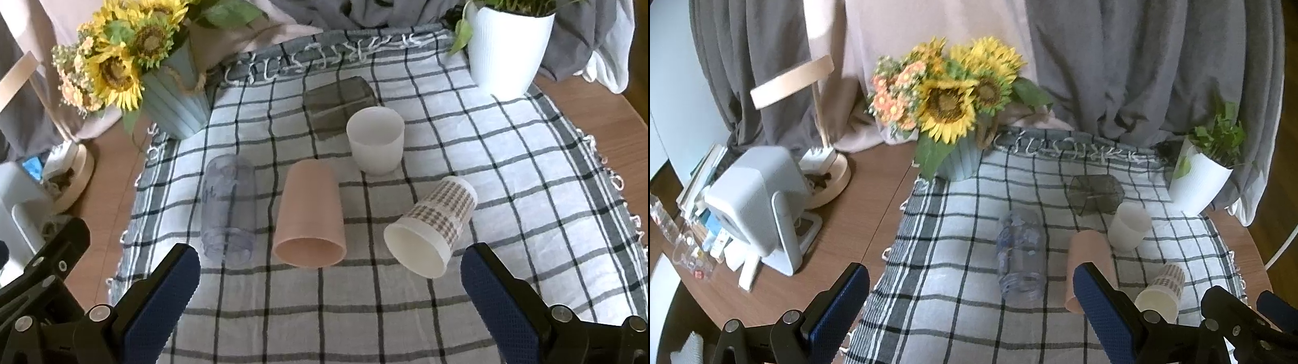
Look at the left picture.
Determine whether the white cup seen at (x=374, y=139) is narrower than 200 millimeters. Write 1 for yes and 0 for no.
1
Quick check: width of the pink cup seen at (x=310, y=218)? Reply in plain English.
The width across the pink cup seen at (x=310, y=218) works out to 66 millimeters.
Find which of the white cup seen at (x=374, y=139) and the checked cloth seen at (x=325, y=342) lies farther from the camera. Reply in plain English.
Comparing how far the white cup seen at (x=374, y=139) and the checked cloth seen at (x=325, y=342) are from the camera, the farther is the white cup.
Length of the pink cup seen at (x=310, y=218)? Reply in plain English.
Tip to tip, the pink cup seen at (x=310, y=218) measures about 121 millimeters.
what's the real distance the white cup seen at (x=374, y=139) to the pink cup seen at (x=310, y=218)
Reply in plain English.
The Euclidean distance from the white cup seen at (x=374, y=139) to the pink cup seen at (x=310, y=218) measures 120 millimeters.
